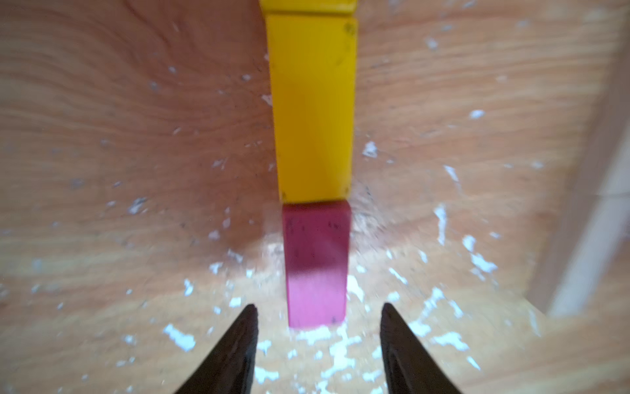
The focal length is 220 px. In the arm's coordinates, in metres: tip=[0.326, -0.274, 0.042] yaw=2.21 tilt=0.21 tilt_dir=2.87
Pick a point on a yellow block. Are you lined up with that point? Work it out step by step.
Yellow block: at (313, 108)
Going straight down, the gripper lands at: (316, 298)
Offset right in the picture ≈ 0.001 m
Offset up in the picture ≈ 0.078 m
Picture right, in the arm's axes = (cos(yaw), sin(yaw)) = (cos(2.21), sin(2.21)) = (-0.597, 0.803)
Picture up, in the arm's axes = (-sin(yaw), cos(yaw)) = (-0.803, -0.597)
Move = offset right × picture right + offset up × picture up = 0.001 × (-0.597, 0.803) + 0.078 × (-0.803, -0.597) = (-0.063, -0.046) m
Target = tip + move = (0.326, -0.274) + (-0.063, -0.046) = (0.263, -0.320) m
Length of the move = √((-0.063)² + (-0.046)²) = 0.078 m
Lined up (within 0.02 m)? 0.078 ≥ 0.02, so no
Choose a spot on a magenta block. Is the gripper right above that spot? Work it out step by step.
Magenta block: at (315, 262)
Going straight down, the gripper lands at: (316, 298)
Offset right in the picture ≈ -0.001 m
Offset up in the picture ≈ 0.019 m
Picture right, in the arm's axes = (cos(yaw), sin(yaw)) = (cos(2.21), sin(2.21)) = (-0.597, 0.803)
Picture up, in the arm's axes = (-sin(yaw), cos(yaw)) = (-0.803, -0.597)
Move = offset right × picture right + offset up × picture up = -0.001 × (-0.597, 0.803) + 0.019 × (-0.803, -0.597) = (-0.015, -0.012) m
Target = tip + move = (0.326, -0.274) + (-0.015, -0.012) = (0.311, -0.286) m
Length of the move = √((-0.015)² + (-0.012)²) = 0.019 m
Lined up (within 0.02 m)? 0.019 < 0.02, so yes
